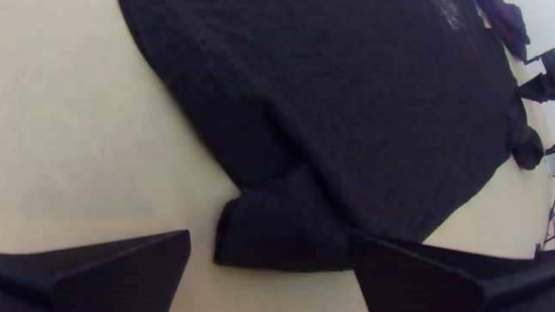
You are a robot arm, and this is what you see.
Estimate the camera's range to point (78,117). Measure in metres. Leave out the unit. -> 0.120
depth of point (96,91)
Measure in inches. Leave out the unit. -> 5.0
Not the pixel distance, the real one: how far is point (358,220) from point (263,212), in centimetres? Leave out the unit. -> 6.3
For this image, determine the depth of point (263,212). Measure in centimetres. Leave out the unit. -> 14.6
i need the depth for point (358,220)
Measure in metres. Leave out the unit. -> 0.172
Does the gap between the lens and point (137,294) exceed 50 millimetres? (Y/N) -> Y
